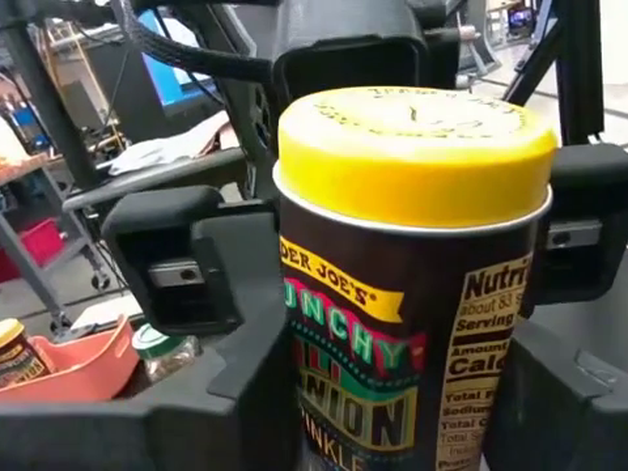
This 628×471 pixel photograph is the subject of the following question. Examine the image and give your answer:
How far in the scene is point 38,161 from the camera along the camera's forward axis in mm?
2800

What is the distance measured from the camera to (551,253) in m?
0.161

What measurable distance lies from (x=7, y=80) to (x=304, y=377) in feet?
18.096

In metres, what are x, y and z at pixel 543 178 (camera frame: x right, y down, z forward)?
(0.036, -0.009, 0.063)

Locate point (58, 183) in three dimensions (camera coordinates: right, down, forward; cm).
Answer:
(-179.1, -36.3, 310.6)

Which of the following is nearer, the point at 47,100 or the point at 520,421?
the point at 520,421

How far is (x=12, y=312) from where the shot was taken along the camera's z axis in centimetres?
298.7

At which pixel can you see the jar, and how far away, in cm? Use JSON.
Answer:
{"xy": [407, 262], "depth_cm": 6.4}

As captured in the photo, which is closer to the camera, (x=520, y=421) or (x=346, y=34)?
(x=520, y=421)

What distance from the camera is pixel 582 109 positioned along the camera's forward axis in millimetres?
442

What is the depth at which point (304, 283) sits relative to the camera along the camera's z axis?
0.249 feet

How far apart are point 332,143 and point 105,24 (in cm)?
110.3

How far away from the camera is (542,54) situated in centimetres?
42.5

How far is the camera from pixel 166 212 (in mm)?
150

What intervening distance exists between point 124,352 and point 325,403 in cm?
48.5

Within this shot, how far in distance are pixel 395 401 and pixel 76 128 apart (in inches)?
39.79

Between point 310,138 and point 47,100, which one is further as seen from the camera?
point 47,100

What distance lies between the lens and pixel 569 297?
0.529 feet
